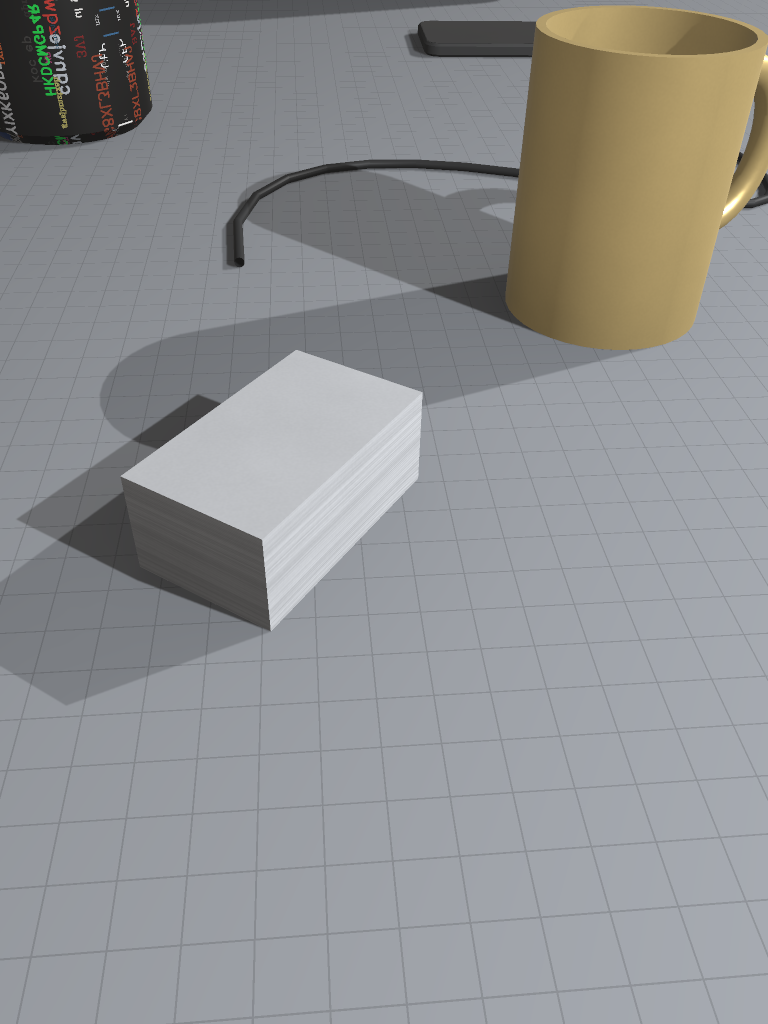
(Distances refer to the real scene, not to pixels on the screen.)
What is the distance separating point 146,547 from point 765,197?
1.083 feet

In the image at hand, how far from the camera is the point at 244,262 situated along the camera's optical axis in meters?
0.343

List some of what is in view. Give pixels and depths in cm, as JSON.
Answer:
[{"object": "mug", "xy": [632, 169], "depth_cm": 26.2}]

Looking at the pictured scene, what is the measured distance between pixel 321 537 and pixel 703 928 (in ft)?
0.356

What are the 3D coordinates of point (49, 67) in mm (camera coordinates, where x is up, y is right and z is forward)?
(209, -157, 420)

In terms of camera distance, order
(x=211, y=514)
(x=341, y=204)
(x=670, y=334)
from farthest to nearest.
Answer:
1. (x=341, y=204)
2. (x=670, y=334)
3. (x=211, y=514)

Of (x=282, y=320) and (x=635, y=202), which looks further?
(x=282, y=320)

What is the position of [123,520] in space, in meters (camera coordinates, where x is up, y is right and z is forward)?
(-0.002, -0.066, 0.228)

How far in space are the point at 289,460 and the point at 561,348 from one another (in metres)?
0.133

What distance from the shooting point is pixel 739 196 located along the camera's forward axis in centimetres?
32.5

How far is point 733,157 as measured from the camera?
0.273m

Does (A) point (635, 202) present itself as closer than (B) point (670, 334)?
Yes

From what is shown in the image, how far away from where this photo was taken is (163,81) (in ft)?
1.768

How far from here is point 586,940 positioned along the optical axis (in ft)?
0.488

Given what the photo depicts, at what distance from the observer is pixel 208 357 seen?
0.291 metres

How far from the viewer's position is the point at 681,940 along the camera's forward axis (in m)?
0.149

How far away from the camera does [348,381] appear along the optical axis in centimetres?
23.0

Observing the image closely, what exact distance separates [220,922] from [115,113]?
414mm
